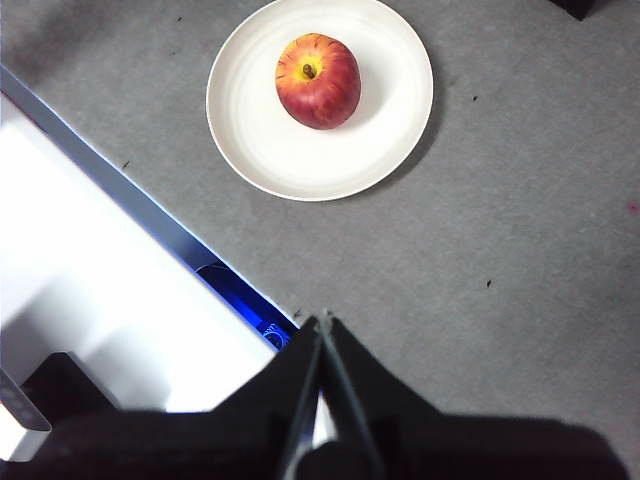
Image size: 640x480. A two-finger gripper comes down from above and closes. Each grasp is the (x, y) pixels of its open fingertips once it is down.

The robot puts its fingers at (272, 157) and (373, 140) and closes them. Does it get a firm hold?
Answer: No

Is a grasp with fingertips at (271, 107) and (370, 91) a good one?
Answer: Yes

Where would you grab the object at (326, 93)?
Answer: [[269, 103], [371, 74]]

